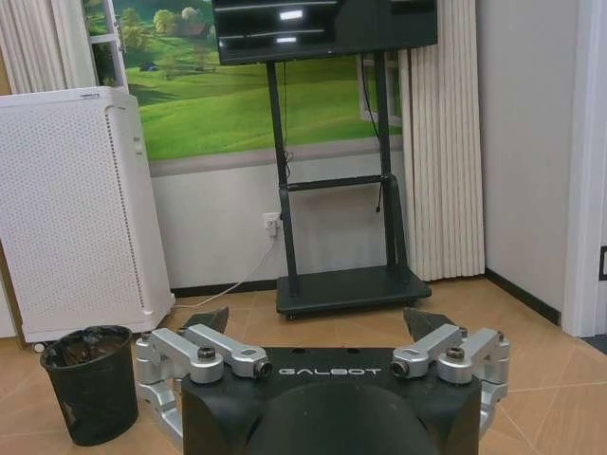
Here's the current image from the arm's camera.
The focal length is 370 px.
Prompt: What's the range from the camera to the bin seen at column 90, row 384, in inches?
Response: 38.6

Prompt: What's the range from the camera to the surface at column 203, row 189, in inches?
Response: 77.9

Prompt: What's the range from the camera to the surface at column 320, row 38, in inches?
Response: 62.8

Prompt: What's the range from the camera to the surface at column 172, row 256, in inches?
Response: 81.0

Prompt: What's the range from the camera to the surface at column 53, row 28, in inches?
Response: 66.3

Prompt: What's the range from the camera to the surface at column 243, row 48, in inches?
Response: 62.8

